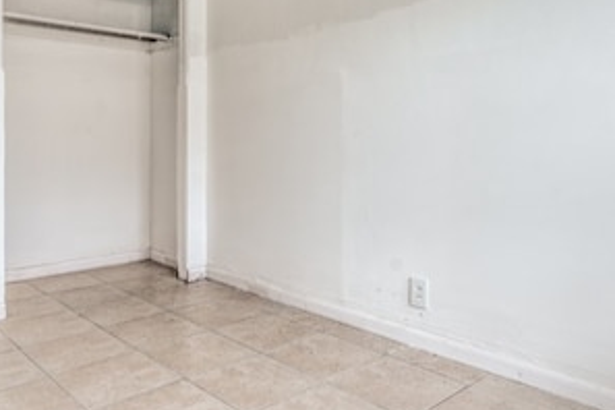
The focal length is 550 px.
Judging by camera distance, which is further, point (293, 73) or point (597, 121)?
point (293, 73)

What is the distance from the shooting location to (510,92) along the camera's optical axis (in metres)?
2.45

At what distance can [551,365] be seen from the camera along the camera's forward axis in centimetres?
246

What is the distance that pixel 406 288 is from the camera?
2.95 meters

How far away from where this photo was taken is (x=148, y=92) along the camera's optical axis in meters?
4.64

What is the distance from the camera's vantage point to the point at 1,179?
10.2ft

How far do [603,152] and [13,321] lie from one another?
314 cm

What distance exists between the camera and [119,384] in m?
2.44

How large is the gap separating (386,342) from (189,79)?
229 centimetres

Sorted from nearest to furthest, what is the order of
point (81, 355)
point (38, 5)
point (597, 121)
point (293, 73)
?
point (597, 121) < point (81, 355) < point (293, 73) < point (38, 5)

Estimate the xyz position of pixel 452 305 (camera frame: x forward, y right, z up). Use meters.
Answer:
(2.77, 0.69, -0.47)

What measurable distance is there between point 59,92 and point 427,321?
3213mm

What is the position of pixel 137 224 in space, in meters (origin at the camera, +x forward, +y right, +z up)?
(4.74, -1.49, -0.15)

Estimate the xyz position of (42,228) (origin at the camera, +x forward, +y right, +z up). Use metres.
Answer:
(4.16, -2.06, -0.17)

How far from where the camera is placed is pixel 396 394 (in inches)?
95.6

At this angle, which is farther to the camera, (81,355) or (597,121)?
(81,355)

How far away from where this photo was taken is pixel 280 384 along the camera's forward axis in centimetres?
249

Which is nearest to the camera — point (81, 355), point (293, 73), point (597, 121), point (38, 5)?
point (597, 121)

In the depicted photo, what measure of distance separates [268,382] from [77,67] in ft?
9.99

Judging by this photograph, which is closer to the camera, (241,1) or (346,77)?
(346,77)

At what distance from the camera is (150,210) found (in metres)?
4.75

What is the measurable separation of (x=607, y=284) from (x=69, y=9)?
4090 millimetres

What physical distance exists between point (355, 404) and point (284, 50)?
2131 millimetres
